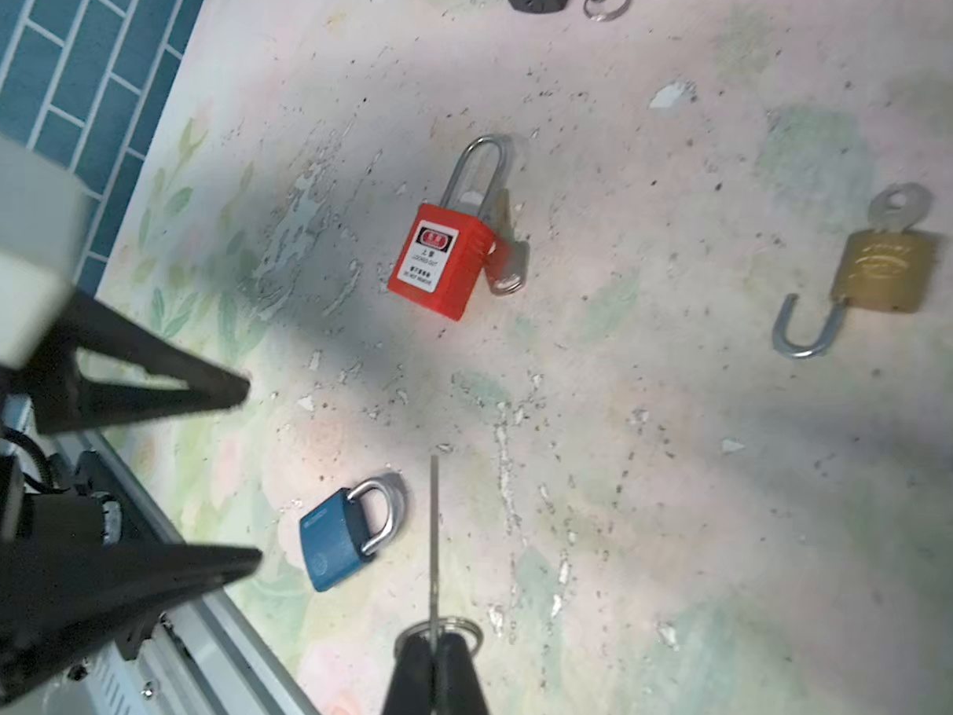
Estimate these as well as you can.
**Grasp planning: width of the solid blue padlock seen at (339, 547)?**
Approximately 0.035 m.

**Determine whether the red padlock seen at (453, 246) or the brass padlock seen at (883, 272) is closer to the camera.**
The brass padlock.

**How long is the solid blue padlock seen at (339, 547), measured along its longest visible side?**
Approximately 0.061 m.

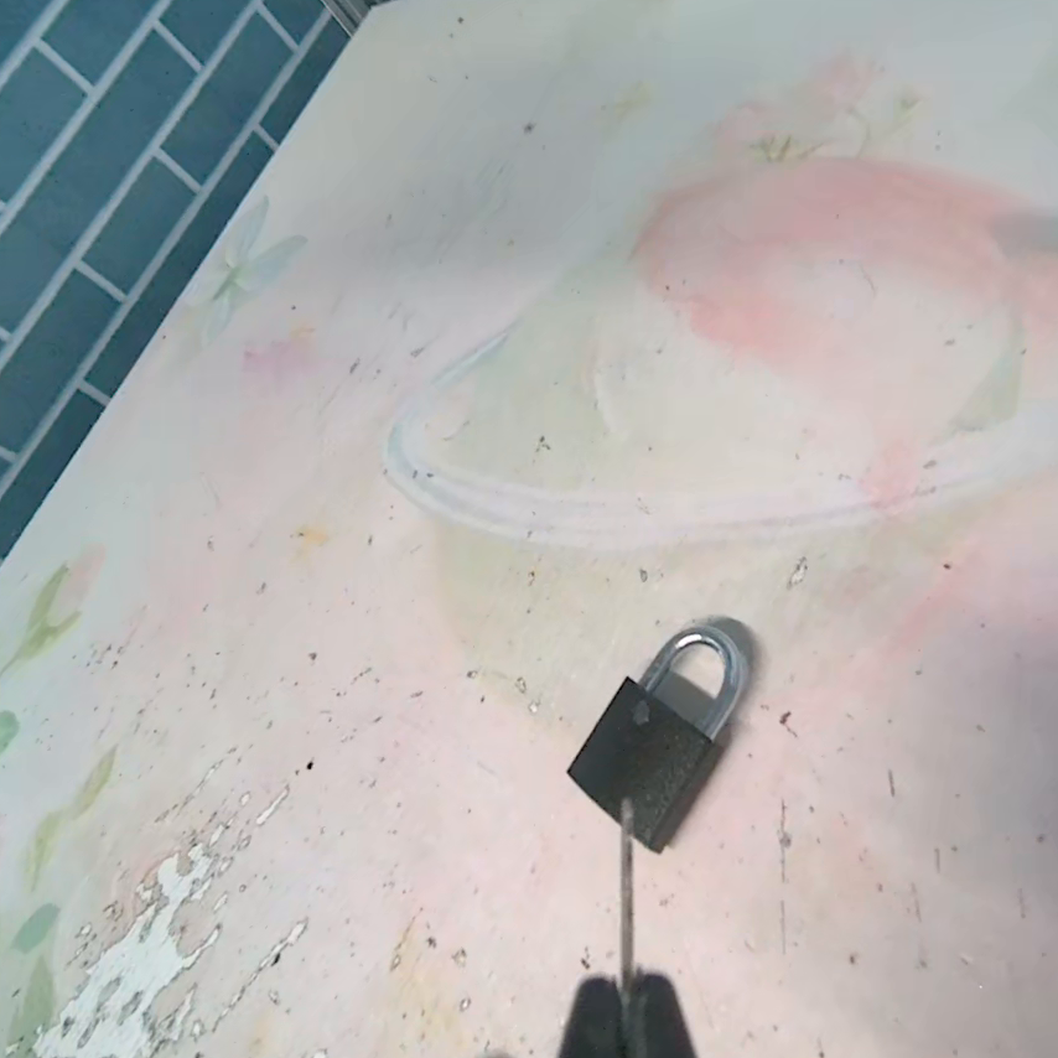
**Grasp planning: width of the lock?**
Approximately 0.031 m.

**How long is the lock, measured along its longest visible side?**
Approximately 0.052 m.

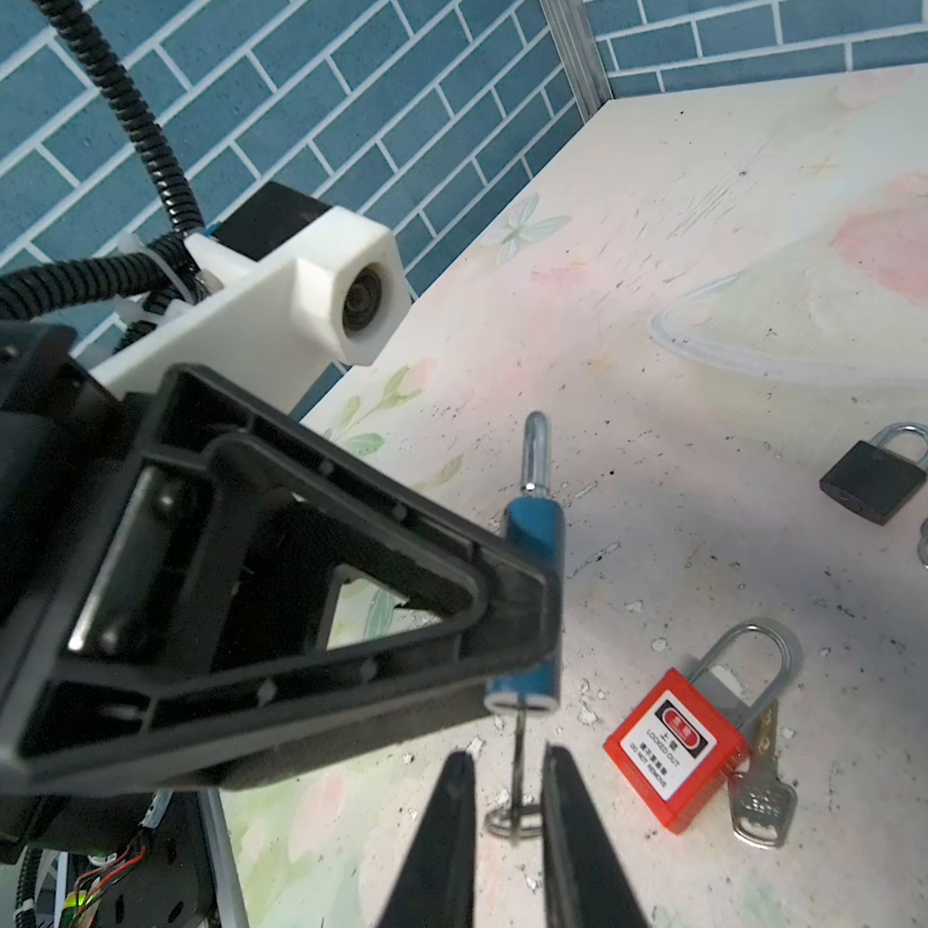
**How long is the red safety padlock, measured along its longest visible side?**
Approximately 0.091 m.

